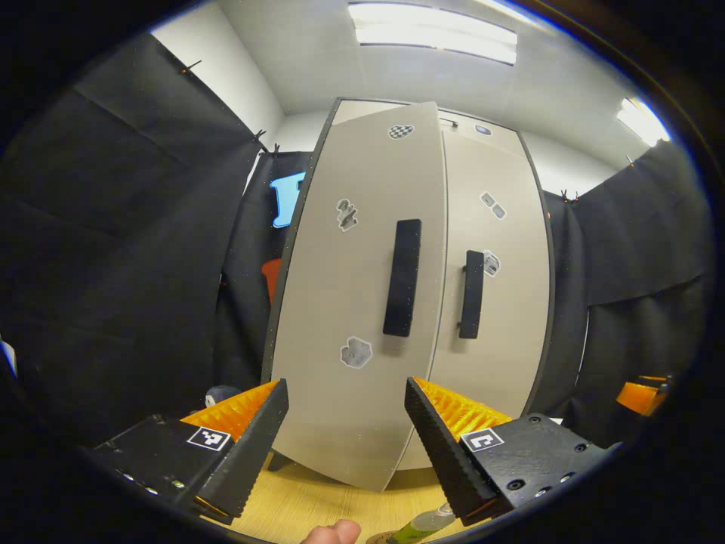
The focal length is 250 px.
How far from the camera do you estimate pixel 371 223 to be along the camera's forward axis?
1.125 ft

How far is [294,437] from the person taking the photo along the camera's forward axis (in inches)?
11.36

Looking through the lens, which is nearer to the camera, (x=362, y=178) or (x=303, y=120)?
(x=362, y=178)

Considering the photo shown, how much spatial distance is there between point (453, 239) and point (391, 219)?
0.310 feet

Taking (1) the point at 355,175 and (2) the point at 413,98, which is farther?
(2) the point at 413,98

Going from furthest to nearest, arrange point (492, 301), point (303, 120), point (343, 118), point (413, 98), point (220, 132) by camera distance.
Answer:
1. point (303, 120)
2. point (413, 98)
3. point (220, 132)
4. point (343, 118)
5. point (492, 301)

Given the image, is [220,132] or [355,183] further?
[220,132]

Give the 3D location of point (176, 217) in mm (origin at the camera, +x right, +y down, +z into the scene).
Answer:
(-663, -229, 656)

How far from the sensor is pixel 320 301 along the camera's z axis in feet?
1.117

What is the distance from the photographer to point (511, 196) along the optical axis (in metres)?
0.362

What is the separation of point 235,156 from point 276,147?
36.6 centimetres

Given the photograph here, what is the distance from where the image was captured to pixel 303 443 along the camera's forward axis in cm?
28.1

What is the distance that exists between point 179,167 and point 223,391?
0.870 metres

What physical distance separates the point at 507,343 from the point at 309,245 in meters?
0.364

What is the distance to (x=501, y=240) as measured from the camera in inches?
13.37

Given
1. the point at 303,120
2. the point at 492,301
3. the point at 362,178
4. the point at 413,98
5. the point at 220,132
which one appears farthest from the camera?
the point at 303,120

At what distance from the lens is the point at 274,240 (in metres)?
1.042

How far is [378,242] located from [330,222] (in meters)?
0.095

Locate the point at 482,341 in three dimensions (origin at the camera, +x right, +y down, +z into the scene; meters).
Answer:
(0.177, 0.114, 0.309)

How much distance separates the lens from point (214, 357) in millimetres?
828

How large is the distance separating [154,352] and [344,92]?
272.1 centimetres

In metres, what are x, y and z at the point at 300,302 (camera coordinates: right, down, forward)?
(-0.092, 0.052, 0.352)

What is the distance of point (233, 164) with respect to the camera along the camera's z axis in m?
0.956
